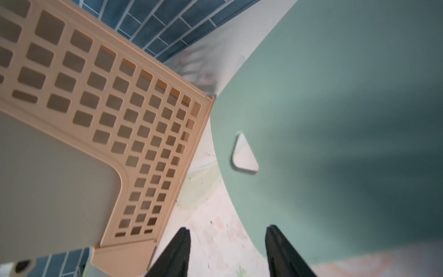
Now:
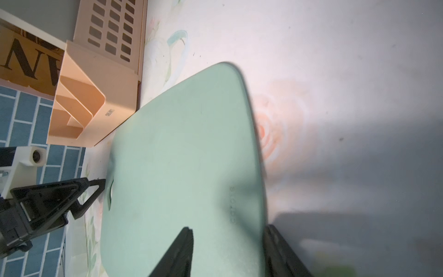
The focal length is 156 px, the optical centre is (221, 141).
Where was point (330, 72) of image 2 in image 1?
out of view
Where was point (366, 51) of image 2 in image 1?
out of view
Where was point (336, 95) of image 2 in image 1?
out of view
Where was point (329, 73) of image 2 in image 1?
out of view
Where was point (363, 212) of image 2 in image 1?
out of view
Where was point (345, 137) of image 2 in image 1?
out of view
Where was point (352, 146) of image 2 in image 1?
out of view
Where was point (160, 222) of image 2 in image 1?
out of view
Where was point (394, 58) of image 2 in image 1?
out of view
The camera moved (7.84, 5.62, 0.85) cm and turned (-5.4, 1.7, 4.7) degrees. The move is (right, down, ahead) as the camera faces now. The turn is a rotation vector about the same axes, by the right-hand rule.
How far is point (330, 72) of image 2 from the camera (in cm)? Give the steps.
In image 1: out of view, so can't triangulate
Depth ≈ 8.8 cm
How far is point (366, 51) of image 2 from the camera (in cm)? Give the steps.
In image 1: out of view, so can't triangulate
Depth ≈ 7.9 cm
